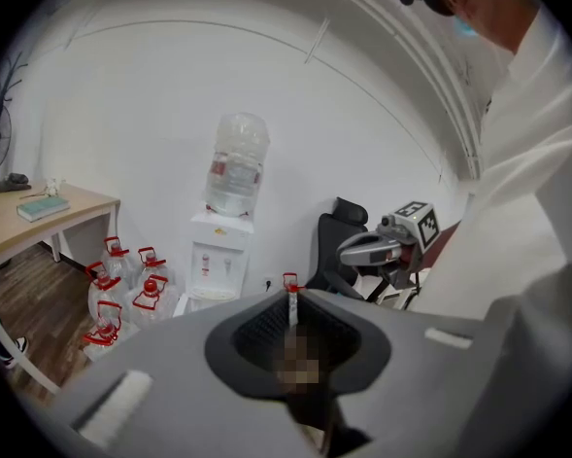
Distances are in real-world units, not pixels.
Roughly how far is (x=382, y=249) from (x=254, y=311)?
0.215 meters

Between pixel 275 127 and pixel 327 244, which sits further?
pixel 327 244

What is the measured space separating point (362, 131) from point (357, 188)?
0.471 metres

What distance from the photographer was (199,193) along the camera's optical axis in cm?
78.3

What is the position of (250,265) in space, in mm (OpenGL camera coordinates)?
(-258, -267, -1028)

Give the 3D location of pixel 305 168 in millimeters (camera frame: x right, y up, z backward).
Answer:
(130, 405, -930)

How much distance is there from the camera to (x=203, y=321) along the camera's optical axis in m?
0.064

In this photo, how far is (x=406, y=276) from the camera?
0.741ft

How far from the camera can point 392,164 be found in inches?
43.68

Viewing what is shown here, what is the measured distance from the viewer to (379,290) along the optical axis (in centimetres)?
96.8

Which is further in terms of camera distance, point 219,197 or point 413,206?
point 219,197

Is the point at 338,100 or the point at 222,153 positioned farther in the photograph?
the point at 338,100

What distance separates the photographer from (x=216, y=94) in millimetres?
641

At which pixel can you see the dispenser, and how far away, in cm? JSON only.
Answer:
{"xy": [219, 261], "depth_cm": 69.0}

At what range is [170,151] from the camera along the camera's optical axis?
0.665 meters

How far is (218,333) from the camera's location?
0.056 m

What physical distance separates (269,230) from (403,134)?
1616mm

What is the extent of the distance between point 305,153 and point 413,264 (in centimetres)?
90.0
